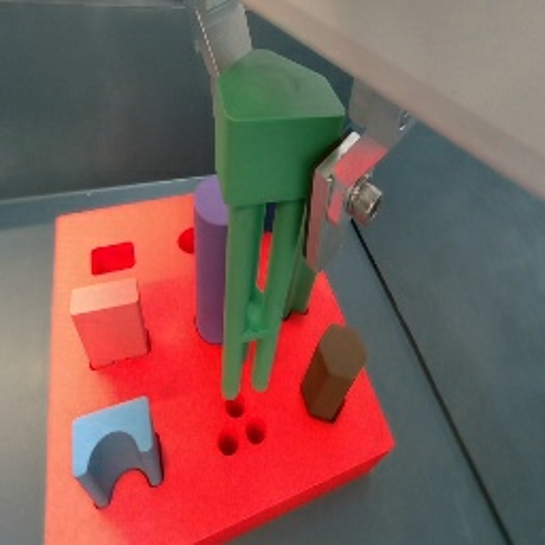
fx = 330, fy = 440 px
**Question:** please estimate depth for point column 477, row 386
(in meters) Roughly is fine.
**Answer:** 0.30 meters

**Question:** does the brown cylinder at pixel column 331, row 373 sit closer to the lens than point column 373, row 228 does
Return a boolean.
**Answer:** true

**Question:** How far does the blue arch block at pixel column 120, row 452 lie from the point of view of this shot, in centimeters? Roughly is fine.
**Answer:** 19 centimeters

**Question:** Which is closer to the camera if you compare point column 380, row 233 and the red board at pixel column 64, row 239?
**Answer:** the red board at pixel column 64, row 239

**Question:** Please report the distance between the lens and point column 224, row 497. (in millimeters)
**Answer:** 212 millimeters

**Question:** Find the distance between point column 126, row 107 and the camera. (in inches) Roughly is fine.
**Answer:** 14 inches

